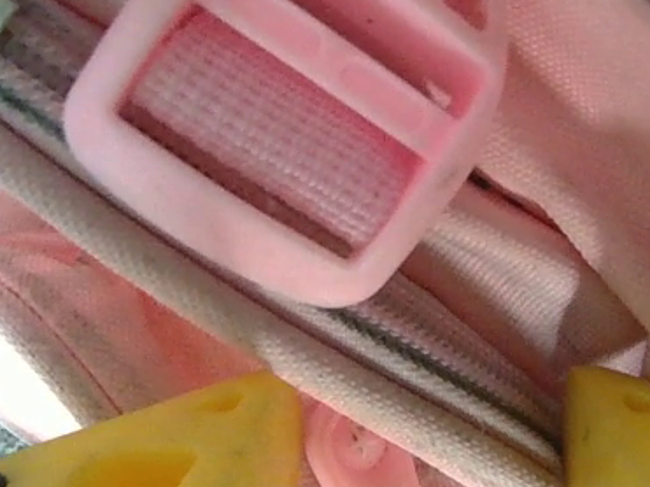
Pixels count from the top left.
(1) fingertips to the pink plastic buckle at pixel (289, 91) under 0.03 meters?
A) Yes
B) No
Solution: B) No
